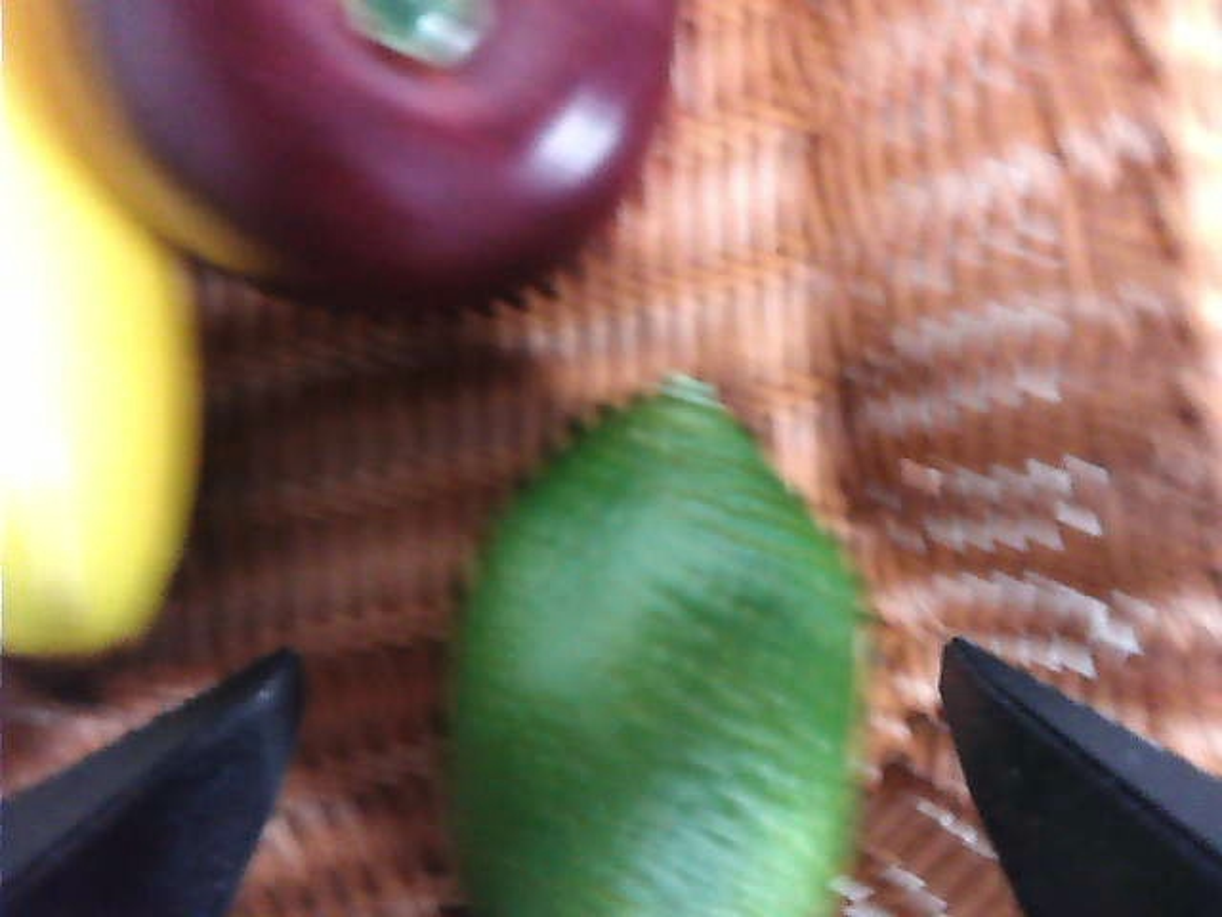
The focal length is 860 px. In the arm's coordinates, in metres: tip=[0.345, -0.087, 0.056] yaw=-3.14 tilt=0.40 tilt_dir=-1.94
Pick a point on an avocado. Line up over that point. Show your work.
Avocado: at (659, 658)
Spot straight below the gripper: (632, 667)
Offset right in the image ≈ 0.000 m
Offset up in the image ≈ 0.007 m
Image right, in the arm's axes = (cos(yaw), sin(yaw)) = (cos(-3.14), sin(-3.14)) = (-1.000, -0.002)
Image up, in the arm's axes = (-sin(yaw), cos(yaw)) = (0.002, -1.000)
Move = offset right * image right + offset up * image up = 0.000 * (-1.000, -0.002) + 0.007 * (0.002, -1.000) = (0.000, -0.007) m
Target = tip + move = (0.345, -0.087) + (0.000, -0.007) = (0.345, -0.094) m
Length of the move = sqrt(0.000^2 + (-0.007)^2) = 0.007 m
Lined up to begin with (within 0.02 m)? 0.007 < 0.02, so yes
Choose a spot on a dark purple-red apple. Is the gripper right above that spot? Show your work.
Dark purple-red apple: at (382, 134)
Spot straight below the gripper: (632, 667)
Offset right in the image ≈ -0.029 m
Offset up in the image ≈ 0.059 m
Image right, in the arm's axes = (cos(yaw), sin(yaw)) = (cos(-3.14), sin(-3.14)) = (-1.000, -0.002)
Image up, in the arm's axes = (-sin(yaw), cos(yaw)) = (0.002, -1.000)
Move = offset right * image right + offset up * image up = -0.029 * (-1.000, -0.002) + 0.059 * (0.002, -1.000) = (0.029, -0.059) m
Target = tip + move = (0.345, -0.087) + (0.029, -0.059) = (0.374, -0.146) m
Length of the move = sqrt(0.029^2 + (-0.059)^2) = 0.066 m
Lined up (within 0.02 m)? 0.066 >= 0.02, so no
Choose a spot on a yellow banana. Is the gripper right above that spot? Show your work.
Yellow banana: at (86, 438)
Spot straight below the gripper: (632, 667)
Offset right in the image ≈ -0.065 m
Offset up in the image ≈ 0.032 m
Image right, in the arm's axes = (cos(yaw), sin(yaw)) = (cos(-3.14), sin(-3.14)) = (-1.000, -0.002)
Image up, in the arm's axes = (-sin(yaw), cos(yaw)) = (0.002, -1.000)
Move = offset right * image right + offset up * image up = -0.065 * (-1.000, -0.002) + 0.032 * (0.002, -1.000) = (0.065, -0.032) m
Target = tip + move = (0.345, -0.087) + (0.065, -0.032) = (0.410, -0.119) m
Length of the move = sqrt(0.065^2 + (-0.032)^2) = 0.072 m
Lined up (within 0.02 m)? 0.072 >= 0.02, so no
